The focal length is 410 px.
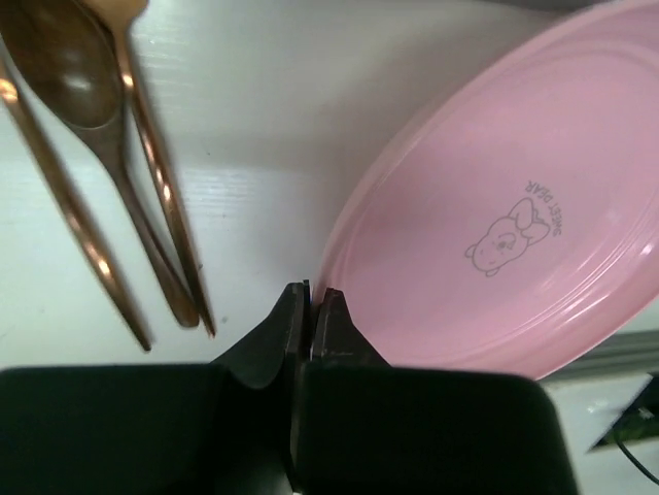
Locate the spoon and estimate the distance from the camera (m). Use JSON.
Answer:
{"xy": [72, 72], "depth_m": 0.141}

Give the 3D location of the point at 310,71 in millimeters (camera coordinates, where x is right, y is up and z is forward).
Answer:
(-8, 76, 171)

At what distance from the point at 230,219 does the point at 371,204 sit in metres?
0.088

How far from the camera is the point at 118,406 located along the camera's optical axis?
32 mm

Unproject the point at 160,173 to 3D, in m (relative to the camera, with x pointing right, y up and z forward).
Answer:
(-0.074, 0.034, 0.175)

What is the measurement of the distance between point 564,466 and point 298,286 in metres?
0.119

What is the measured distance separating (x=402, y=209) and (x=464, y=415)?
0.396 feet

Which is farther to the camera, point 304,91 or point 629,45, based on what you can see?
point 304,91

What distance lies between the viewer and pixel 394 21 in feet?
0.551

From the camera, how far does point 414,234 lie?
0.520 feet

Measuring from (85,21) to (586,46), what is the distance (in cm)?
16.5

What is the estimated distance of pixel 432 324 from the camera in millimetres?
199

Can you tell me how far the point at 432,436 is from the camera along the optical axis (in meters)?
0.031

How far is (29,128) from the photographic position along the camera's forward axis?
6.11 inches

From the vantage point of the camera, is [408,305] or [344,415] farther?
[408,305]

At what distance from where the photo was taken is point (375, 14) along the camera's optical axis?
16.5 centimetres

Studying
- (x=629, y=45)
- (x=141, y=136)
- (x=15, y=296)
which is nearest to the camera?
(x=629, y=45)

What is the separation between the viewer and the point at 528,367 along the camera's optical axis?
0.744 feet
